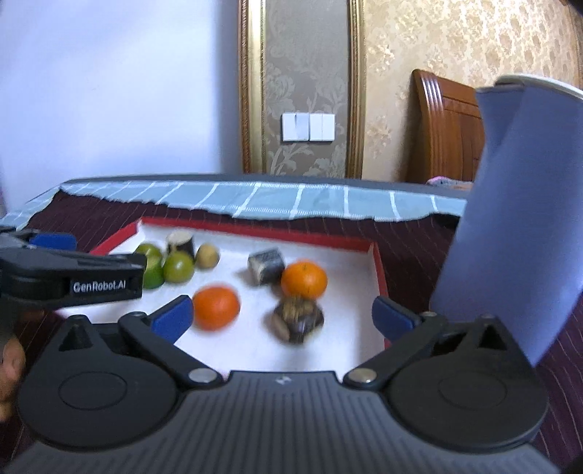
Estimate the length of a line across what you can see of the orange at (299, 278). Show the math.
True span: about 4.2 cm
Opposite edges: (281, 276), (327, 282)
Apparent span = sqrt((327 - 281)^2 + (282 - 276)^2) = 46 px
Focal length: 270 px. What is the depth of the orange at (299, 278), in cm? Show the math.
Depth = focal length * true span / apparent span = 270 * 4.2 / 46 = 24.7 cm
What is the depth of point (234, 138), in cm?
90.3
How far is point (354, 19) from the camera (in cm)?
66.9
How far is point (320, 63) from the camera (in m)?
0.745
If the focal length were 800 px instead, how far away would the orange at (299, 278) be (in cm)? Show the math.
Depth = focal length * true span / apparent span = 800 * 4.2 / 46 = 73.0 cm
